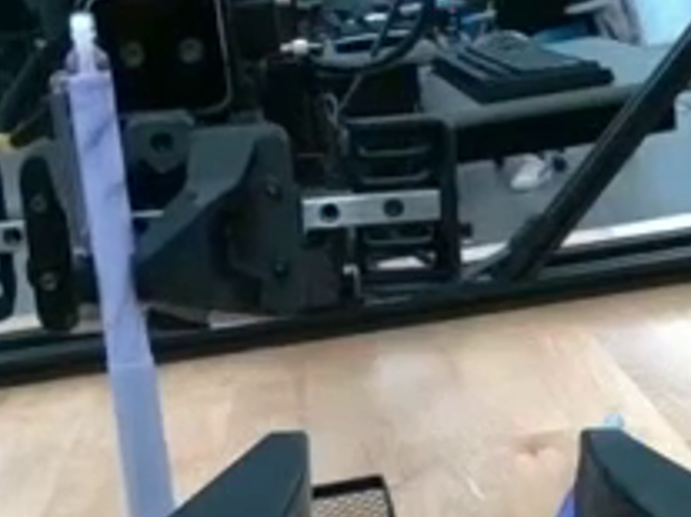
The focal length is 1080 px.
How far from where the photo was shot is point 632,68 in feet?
4.31

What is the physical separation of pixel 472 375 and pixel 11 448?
28.4 cm

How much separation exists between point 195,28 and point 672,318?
44.8 cm

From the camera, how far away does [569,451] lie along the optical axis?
21.36 inches

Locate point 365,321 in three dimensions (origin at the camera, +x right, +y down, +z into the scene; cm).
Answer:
(1.4, 4.5, 76.5)

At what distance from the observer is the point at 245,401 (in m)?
0.67

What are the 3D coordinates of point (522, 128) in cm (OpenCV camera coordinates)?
(19.7, -14.5, 121.2)

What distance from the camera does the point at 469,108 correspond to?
1.23m

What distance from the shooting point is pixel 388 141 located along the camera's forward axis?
344 millimetres

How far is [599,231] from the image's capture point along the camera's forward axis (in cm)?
86.4

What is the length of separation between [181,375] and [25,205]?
43.2 centimetres

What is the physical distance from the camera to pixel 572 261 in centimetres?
79.7

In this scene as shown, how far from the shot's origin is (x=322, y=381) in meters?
0.68

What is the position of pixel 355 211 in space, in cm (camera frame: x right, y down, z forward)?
(0.3, -1.4, 33.6)

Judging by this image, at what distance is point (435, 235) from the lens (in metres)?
0.35
